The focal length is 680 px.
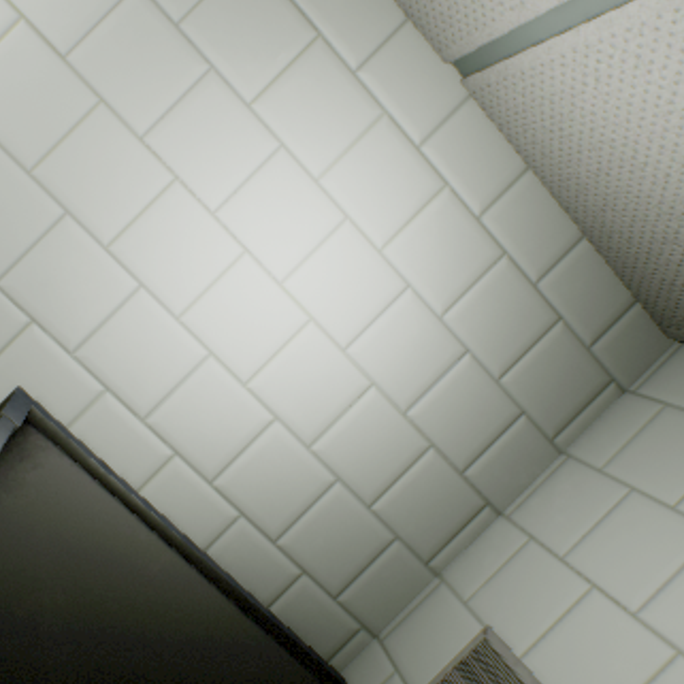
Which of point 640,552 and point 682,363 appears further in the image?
point 682,363

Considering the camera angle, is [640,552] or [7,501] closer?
[7,501]

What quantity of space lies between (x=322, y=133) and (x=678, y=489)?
1.19 meters

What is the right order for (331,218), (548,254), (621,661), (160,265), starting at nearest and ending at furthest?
1. (621,661)
2. (160,265)
3. (331,218)
4. (548,254)

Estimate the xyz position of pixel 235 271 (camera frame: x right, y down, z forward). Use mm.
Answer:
(-281, -180, 1711)

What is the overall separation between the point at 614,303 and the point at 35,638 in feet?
5.84

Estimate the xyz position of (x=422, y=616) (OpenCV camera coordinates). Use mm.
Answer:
(203, 754, 1943)

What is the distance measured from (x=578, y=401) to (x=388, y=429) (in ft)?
1.84

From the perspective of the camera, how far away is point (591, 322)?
204cm

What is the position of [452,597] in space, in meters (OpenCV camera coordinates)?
(0.28, 0.69, 1.93)

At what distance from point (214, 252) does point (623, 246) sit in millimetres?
1043

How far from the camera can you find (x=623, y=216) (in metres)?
1.77

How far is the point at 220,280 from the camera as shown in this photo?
1.70 meters

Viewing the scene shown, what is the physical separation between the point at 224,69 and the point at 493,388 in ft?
3.64

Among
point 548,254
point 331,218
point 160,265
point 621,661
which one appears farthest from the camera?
point 548,254

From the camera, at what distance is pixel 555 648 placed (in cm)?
161

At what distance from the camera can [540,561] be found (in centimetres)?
183

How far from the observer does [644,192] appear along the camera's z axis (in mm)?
1634

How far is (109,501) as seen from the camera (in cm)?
161

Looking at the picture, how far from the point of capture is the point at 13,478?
153 centimetres

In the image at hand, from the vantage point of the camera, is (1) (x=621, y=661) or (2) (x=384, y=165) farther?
(2) (x=384, y=165)

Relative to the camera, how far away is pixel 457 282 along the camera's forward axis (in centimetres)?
190

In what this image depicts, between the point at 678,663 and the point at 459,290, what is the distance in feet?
3.10
